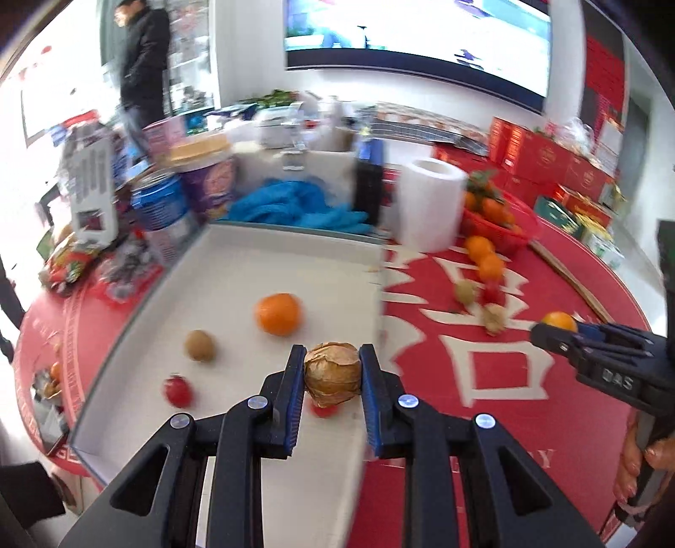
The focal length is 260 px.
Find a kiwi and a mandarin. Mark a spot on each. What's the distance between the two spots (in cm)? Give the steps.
Kiwi: pixel (199, 345), depth ~ 17.9 cm
Mandarin: pixel (279, 314), depth ~ 19.3 cm
Difference across the image ~ 6.7 cm
Depth difference = 19.3 - 17.9 = 1.4 cm
Distance = sqrt(difference across the image**2 + depth difference**2) = sqrt(6.7**2 + 1.4**2) = 6.8 cm
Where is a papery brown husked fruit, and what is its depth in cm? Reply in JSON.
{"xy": [334, 372], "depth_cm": 10.1}
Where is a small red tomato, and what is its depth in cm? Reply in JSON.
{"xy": [178, 392], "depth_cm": 15.1}
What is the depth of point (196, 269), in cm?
26.6
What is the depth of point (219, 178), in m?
0.259
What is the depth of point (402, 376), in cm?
19.0
